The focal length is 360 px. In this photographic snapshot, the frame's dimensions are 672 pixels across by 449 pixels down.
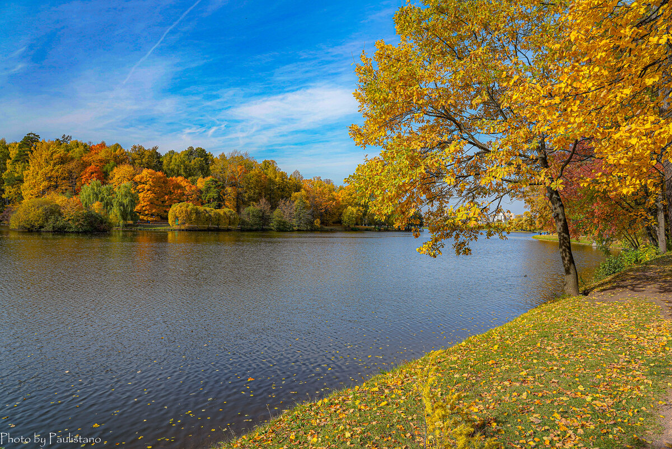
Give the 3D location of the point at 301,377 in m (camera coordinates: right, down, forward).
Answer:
(-1.00, 4.42, 10.27)

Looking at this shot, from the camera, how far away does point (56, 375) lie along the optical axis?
10094 millimetres

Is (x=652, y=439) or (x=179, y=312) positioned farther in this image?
(x=179, y=312)

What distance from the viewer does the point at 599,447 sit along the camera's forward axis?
15.2 ft

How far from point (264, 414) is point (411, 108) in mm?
9853

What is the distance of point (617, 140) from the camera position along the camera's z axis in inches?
287

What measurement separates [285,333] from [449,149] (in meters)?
9.15

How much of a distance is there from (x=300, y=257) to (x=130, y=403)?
29285mm

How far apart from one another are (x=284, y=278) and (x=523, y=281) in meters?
17.3

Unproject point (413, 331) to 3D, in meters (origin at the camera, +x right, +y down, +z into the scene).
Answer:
(3.10, 4.27, 14.18)

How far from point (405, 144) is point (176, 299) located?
14.6 m

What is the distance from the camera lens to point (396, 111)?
38.1ft

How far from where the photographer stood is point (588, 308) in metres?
11.8

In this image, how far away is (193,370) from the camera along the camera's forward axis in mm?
10617

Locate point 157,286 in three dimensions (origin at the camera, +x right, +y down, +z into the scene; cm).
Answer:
(-1080, 373, 2152)

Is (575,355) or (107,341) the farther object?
(107,341)

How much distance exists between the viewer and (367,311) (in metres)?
17.1

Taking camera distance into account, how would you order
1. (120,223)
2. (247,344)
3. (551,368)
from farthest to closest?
(120,223) > (247,344) > (551,368)

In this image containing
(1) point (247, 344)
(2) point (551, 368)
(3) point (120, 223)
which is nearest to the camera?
(2) point (551, 368)

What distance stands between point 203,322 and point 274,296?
5.20 metres

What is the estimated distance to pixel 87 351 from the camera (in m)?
11.8

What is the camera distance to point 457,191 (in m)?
12.1

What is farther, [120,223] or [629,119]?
[120,223]
